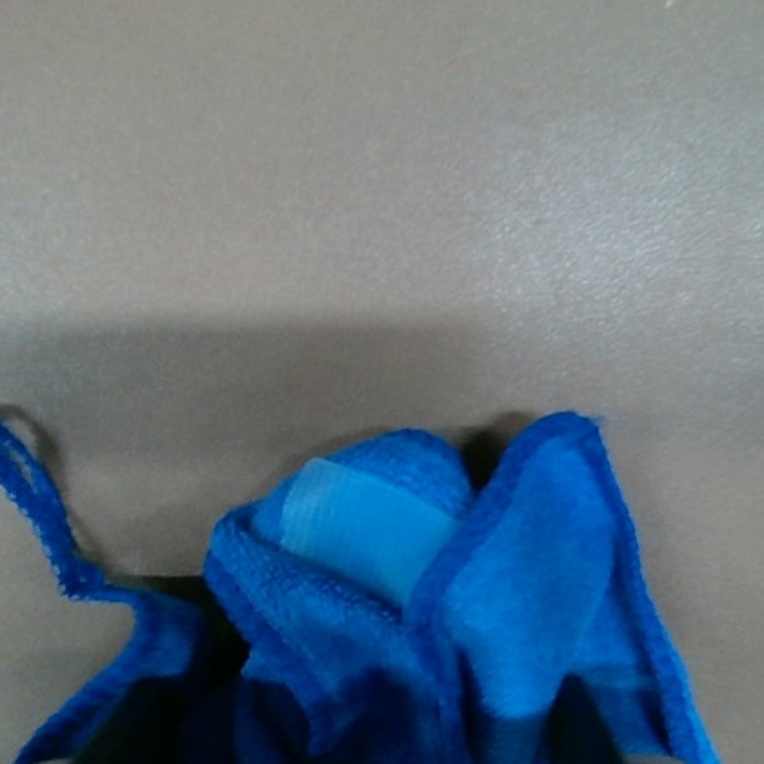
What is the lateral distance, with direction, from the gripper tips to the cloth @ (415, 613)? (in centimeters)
right: 1.2

